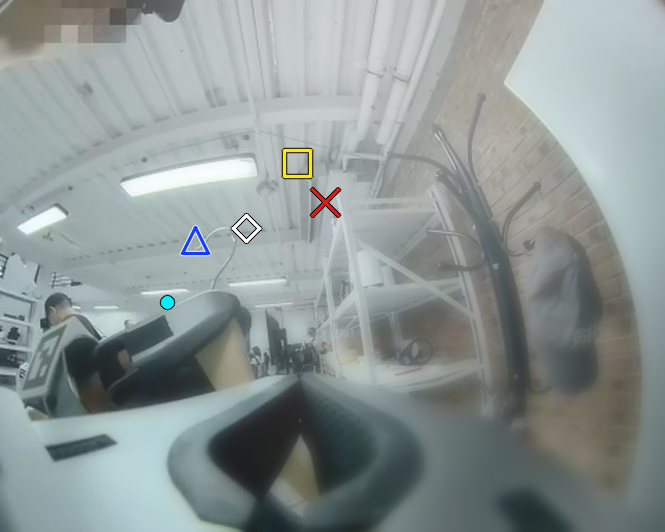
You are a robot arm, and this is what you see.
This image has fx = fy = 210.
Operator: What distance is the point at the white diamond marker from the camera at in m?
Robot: 2.92m
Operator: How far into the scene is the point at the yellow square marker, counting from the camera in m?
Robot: 1.99m
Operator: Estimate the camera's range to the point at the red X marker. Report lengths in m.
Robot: 2.15m
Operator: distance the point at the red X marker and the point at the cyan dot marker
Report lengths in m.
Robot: 4.10m
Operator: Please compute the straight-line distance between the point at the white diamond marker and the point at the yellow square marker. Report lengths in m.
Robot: 1.41m
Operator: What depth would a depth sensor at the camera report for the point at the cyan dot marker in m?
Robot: 3.68m
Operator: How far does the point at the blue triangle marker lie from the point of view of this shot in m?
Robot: 2.82m
